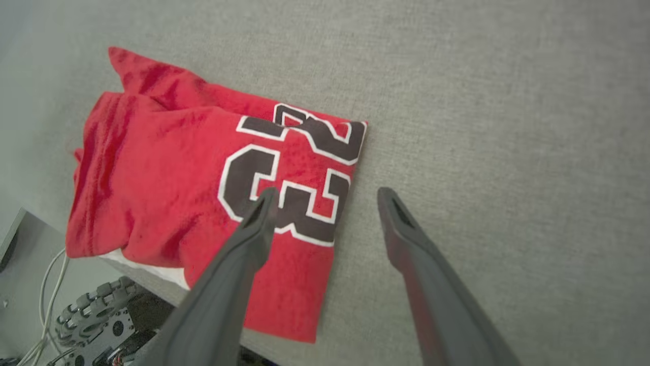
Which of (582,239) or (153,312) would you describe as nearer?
(582,239)

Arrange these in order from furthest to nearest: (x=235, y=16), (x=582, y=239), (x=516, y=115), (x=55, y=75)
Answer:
1. (x=55, y=75)
2. (x=235, y=16)
3. (x=516, y=115)
4. (x=582, y=239)

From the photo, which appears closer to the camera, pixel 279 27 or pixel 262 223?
pixel 262 223

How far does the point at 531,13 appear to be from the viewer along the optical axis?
17.0 centimetres

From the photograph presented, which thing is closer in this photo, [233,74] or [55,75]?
[233,74]

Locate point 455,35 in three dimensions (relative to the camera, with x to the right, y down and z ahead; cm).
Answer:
(9.5, -10.5, 17.7)

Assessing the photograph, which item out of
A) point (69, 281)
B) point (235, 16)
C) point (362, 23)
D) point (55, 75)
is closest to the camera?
point (362, 23)

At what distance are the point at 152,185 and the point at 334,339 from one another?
6.14 inches

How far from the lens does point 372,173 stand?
167 mm

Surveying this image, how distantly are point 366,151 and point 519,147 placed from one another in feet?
0.304

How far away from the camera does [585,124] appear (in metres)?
0.144

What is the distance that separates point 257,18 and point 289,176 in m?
0.176

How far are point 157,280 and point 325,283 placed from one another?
0.153 meters

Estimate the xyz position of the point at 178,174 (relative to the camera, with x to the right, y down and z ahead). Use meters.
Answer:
(-0.092, -0.004, 0.157)

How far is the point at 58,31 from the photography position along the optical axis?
12.86 inches

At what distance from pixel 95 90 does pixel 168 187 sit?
213 millimetres

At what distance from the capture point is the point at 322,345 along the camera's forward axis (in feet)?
0.530

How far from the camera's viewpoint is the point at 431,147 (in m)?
0.161

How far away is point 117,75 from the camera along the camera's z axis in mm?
259

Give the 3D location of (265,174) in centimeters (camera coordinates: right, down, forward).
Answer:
(-3.3, -0.4, 14.2)

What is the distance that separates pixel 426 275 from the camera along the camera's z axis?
2.79 inches

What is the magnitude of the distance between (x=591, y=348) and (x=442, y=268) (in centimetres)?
14.0

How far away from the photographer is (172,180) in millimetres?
157
